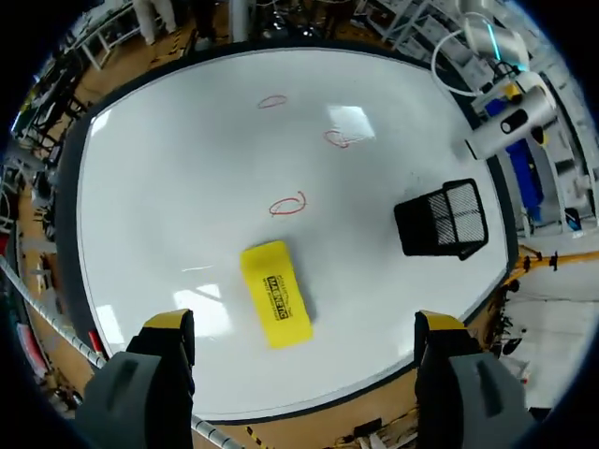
Question: At what distance from the camera does the spot at (315,218) appear? Report lengths in centimeters.
Answer: 22.8 cm

Question: Camera distance of the spot at (357,228)? Report lengths in centimeters.
Answer: 23.6 cm

Question: the depth at the spot at (226,297)? Report lengths in centimeters.
Answer: 20.0 cm

Question: Estimate the camera's range to the spot at (305,369). Report lengths in centimeters.
Answer: 20.2 cm

Question: In this picture, how far from the camera is the spot at (387,152)? Report lengths in centimeters.
Answer: 26.0 cm

Question: What's the z-distance of the spot at (249,224) from the camera? Report lengths in centimeters.
Answer: 21.5 cm

